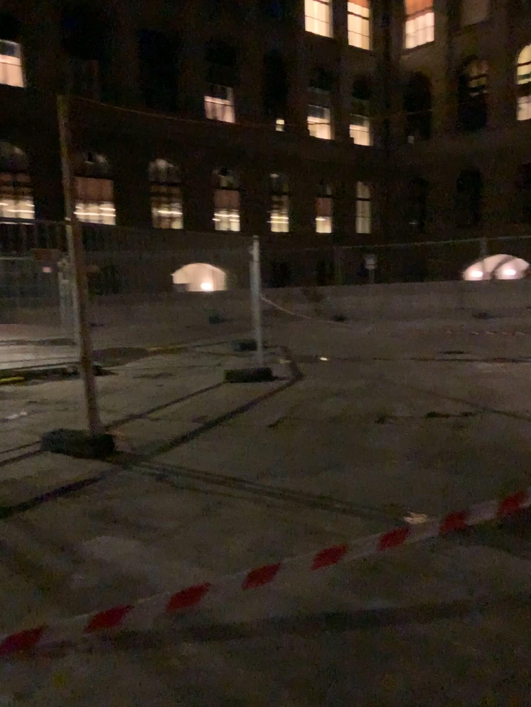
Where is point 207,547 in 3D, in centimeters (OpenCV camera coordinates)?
(-30, 108, 315)

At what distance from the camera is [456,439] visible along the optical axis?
4742mm

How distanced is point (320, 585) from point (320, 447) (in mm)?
2098

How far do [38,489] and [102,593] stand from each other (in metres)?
1.59

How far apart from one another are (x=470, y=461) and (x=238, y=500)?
5.68 ft

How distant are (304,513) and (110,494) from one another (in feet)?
4.40

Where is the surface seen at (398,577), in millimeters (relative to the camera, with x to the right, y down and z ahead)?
(626, 1084, 2754)

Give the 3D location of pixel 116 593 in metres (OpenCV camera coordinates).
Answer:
(-0.68, 1.15, 2.72)

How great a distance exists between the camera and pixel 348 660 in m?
2.16

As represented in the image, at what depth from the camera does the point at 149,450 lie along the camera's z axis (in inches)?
193

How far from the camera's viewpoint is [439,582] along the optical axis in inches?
106

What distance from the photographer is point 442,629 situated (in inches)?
91.5

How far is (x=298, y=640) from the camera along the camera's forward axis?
229cm

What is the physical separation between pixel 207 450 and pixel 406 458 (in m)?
1.61

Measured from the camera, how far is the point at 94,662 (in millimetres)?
2232

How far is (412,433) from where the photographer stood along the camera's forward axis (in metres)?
4.95

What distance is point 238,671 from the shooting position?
2131mm
